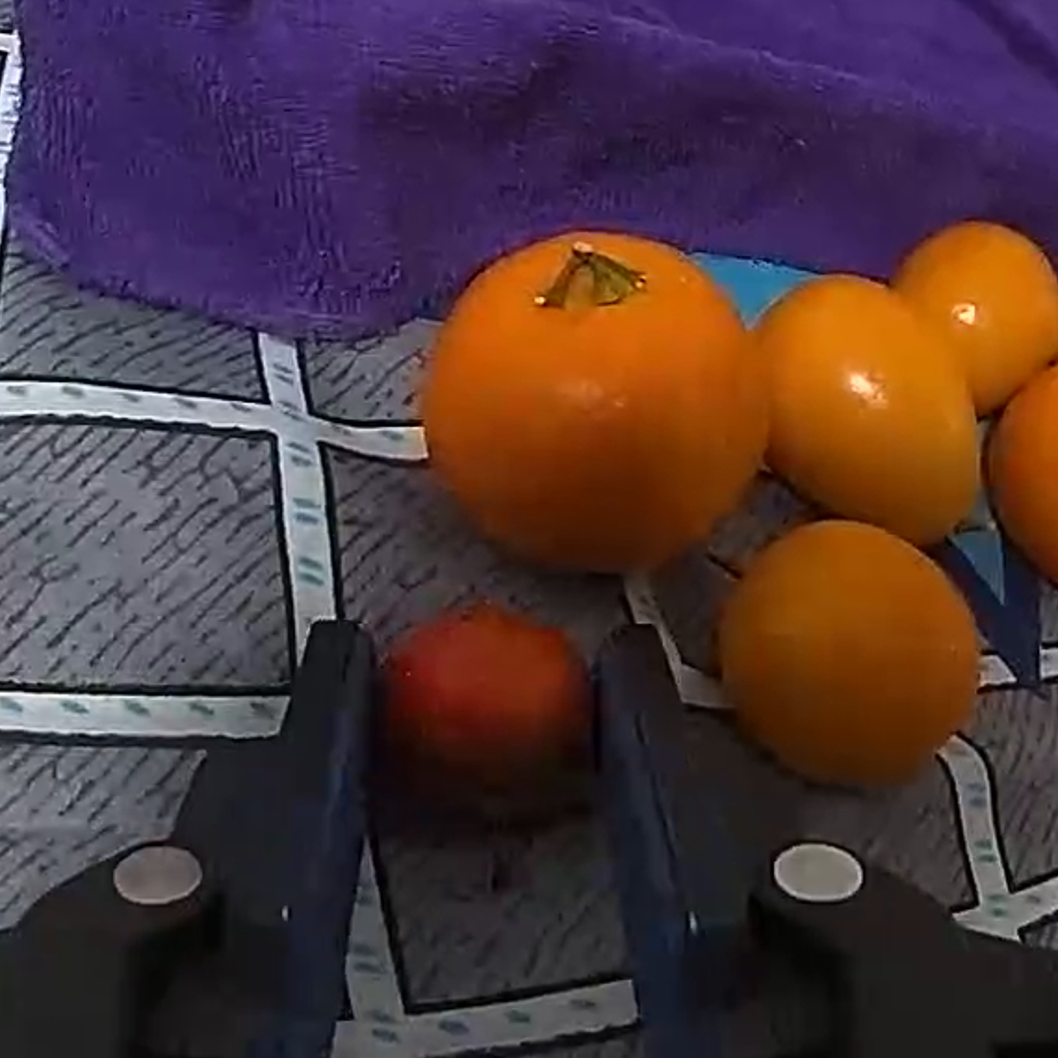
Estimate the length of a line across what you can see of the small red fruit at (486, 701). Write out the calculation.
Physical size: about 2.1 cm
Endpoints: (475, 809), (496, 607)
Size in pixels = sqrt((496 - 475)^2 + (809 - 607)^2) = 203 px
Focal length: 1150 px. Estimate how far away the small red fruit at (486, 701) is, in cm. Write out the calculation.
Distance = focal length * physical size / size in pixels = 1150 * 2.1 / 203 = 11.9 cm
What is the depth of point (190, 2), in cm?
13.7
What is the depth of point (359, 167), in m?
0.147
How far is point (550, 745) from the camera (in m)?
0.110
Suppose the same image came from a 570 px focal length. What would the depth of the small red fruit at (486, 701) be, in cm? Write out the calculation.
Distance = focal length * physical size / size in pixels = 570 * 2.1 / 203 = 5.9 cm
